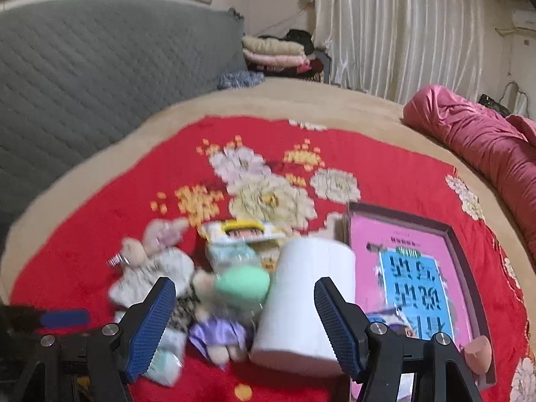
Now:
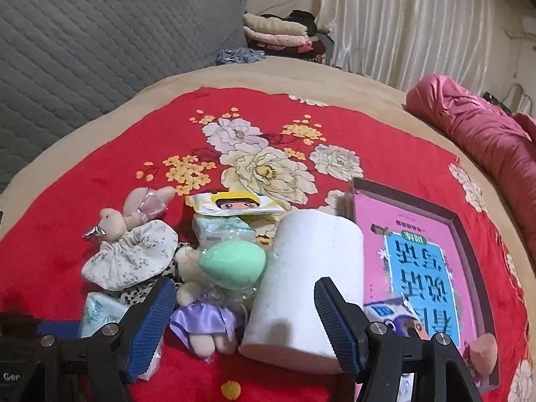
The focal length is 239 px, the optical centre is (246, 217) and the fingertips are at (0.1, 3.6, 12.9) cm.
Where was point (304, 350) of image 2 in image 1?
[306, 354]
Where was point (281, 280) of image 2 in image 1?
[284, 295]
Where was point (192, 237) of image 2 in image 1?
[206, 263]
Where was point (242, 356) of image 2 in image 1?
[253, 363]
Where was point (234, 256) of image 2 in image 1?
[243, 277]
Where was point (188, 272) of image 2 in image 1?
[204, 294]
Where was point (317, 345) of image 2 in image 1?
[318, 350]
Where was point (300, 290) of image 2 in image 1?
[301, 302]
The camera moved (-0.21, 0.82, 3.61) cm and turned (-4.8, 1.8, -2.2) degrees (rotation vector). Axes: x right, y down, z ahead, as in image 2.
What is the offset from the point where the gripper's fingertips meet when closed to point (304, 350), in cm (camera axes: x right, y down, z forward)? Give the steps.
In image 1: (306, 354)
Lens distortion: too large to triangulate
Depth ~ 12.5 cm
Right of the camera ~ 3.5 cm
Down from the camera ~ 8.0 cm
From the fingertips = (right, down, depth) - fingertips = (3.5, 8.0, 12.5) - (0.1, 3.6, 12.9) = (3.4, 4.4, -0.4) cm
Between the fingers? no
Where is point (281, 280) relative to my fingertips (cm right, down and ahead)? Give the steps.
In image 1: (284, 295)
Lens distortion: small
Corrected for the turn = (284, 295) rotated by (4.8, -1.8, 2.2) degrees = (273, 274)
Shift in x = 273 - 281 = -8 px, too small to triangulate
Depth ~ 16.3 cm
Right of the camera ~ 2.5 cm
Down from the camera ~ 4.4 cm
From the fingertips = (right, down, depth) - fingertips = (2.5, 4.4, 16.3) - (0.1, 3.6, 12.9) = (2.4, 0.8, 3.4) cm
Between the fingers? no
